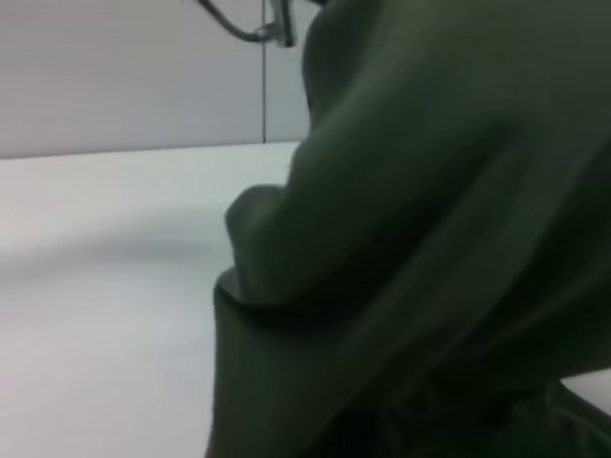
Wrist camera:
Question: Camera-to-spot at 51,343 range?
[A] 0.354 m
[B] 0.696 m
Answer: [A]

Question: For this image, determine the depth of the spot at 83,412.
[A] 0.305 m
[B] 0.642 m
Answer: [A]

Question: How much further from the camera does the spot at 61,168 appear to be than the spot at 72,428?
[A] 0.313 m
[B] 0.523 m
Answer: [A]

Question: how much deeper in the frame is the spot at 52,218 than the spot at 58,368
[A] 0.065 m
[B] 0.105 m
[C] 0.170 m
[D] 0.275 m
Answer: [C]

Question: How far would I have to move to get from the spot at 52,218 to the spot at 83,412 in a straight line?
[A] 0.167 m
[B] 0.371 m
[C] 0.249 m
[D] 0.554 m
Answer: [C]

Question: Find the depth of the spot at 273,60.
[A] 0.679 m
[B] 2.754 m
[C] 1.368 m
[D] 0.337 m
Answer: [A]

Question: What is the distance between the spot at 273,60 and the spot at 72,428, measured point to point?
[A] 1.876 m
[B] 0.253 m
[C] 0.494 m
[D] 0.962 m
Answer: [C]

